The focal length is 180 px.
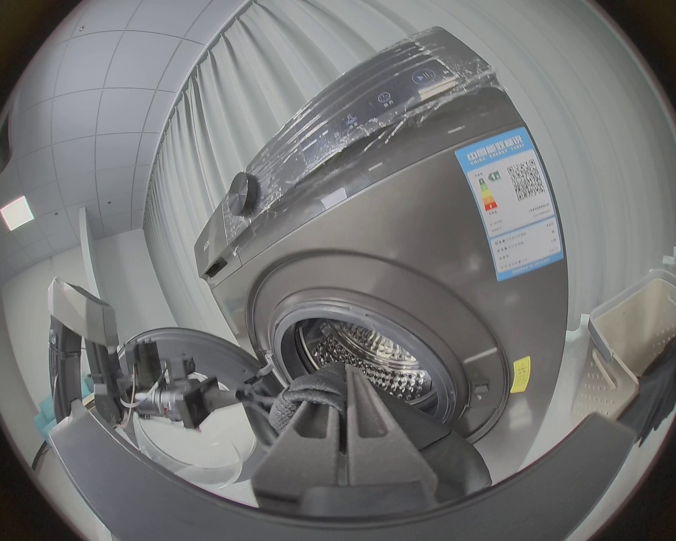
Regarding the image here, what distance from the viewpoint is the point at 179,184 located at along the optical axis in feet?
4.503

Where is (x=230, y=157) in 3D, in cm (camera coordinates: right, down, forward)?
(-69.1, -71.3, 94.3)

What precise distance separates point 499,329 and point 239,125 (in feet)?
4.604

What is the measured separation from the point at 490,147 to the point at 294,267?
0.807ft

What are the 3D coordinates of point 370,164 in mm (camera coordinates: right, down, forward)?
(28, -92, 146)

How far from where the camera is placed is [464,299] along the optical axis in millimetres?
147

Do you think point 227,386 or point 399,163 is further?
point 227,386

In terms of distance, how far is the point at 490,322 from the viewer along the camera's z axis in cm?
14.0

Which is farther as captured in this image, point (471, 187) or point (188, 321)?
point (188, 321)

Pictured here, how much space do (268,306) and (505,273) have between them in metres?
0.332

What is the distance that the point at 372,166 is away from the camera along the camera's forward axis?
0.146 m

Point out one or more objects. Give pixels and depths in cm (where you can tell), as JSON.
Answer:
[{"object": "basket", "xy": [627, 339]}, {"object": "drum", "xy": [366, 352], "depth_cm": 59.5}]

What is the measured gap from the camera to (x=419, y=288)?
170 mm

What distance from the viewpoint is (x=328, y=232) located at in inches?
7.43

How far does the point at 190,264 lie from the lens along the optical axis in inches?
61.89

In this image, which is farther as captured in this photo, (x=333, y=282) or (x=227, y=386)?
(x=227, y=386)

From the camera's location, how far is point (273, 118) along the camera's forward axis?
75.0 centimetres

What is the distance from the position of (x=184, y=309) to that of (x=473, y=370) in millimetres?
2963
